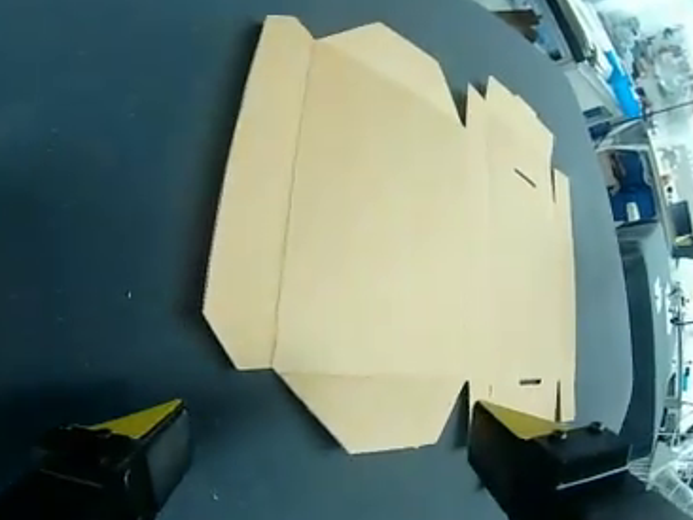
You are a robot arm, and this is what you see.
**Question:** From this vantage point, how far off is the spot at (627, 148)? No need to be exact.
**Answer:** 317cm.

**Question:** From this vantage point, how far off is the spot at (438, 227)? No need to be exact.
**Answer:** 26cm.

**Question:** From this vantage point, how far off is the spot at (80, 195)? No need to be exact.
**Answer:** 13cm.

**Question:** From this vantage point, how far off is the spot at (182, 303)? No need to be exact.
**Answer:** 15cm.

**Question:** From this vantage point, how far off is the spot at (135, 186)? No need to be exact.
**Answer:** 14cm.

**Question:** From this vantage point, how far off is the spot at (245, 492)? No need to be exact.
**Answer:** 15cm.

